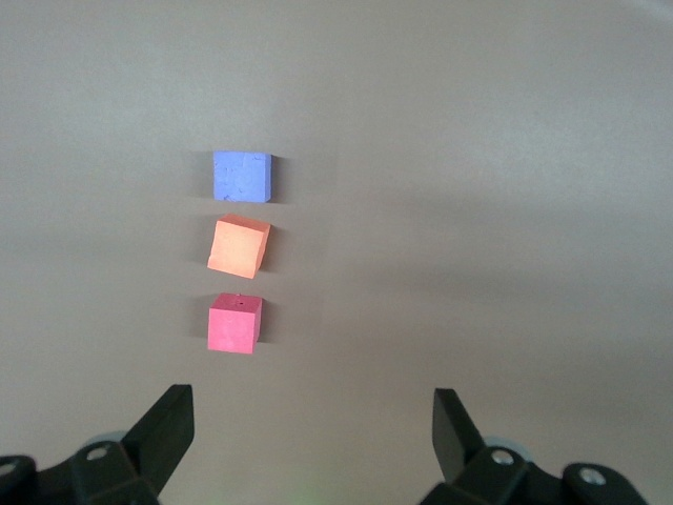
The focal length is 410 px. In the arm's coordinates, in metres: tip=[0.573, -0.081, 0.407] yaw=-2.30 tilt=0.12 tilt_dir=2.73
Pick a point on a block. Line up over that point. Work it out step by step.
Block: at (239, 241)
Spot straight below the gripper: (321, 242)
Error right in the picture ~ -0.101 m
Error up in the picture ~ 0.014 m
Picture right, in the arm's axes = (cos(yaw), sin(yaw)) = (cos(-2.30), sin(-2.30)) = (-0.666, -0.746)
Picture up, in the arm's axes = (-sin(yaw), cos(yaw)) = (0.746, -0.666)
Move = error right * picture right + error up * picture up = -0.101 * (-0.666, -0.746) + 0.014 * (0.746, -0.666) = (0.078, 0.066) m
Target = tip + move = (0.573, -0.081) + (0.078, 0.066) = (0.651, -0.015) m
Distance to move = sqrt(0.078**2 + 0.066**2) = 0.102 m
Lined up before moving (within 0.02 m)? 0.102 >= 0.02, so no
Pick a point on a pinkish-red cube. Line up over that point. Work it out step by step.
Pinkish-red cube: at (235, 316)
Spot straight below the gripper: (321, 242)
Error right in the picture ~ -0.114 m
Error up in the picture ~ -0.084 m
Picture right, in the arm's axes = (cos(yaw), sin(yaw)) = (cos(-2.30), sin(-2.30)) = (-0.666, -0.746)
Picture up, in the arm's axes = (-sin(yaw), cos(yaw)) = (0.746, -0.666)
Move = error right * picture right + error up * picture up = -0.114 * (-0.666, -0.746) + (-0.084) * (0.746, -0.666) = (0.013, 0.141) m
Target = tip + move = (0.573, -0.081) + (0.013, 0.141) = (0.586, 0.060) m
Distance to move = sqrt(0.013**2 + 0.141**2) = 0.142 m
Lined up before moving (within 0.02 m)? 0.142 >= 0.02, so no
